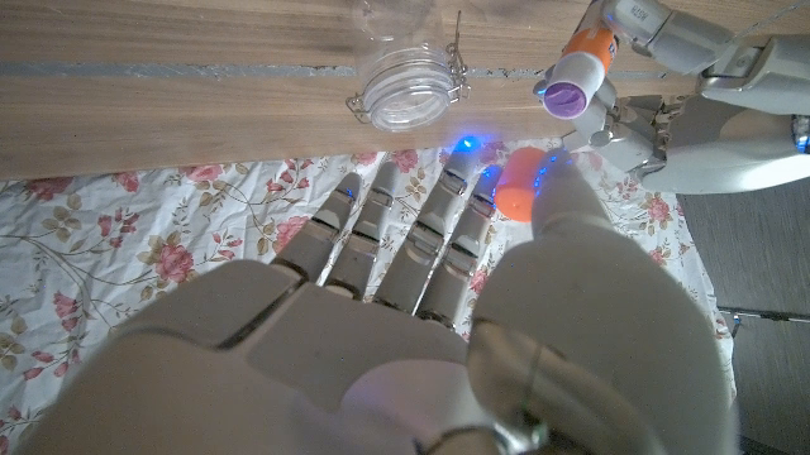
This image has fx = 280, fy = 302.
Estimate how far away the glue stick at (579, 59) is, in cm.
16.1
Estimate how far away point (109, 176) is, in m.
0.448
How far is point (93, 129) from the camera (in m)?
0.324
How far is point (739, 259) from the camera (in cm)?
149.1
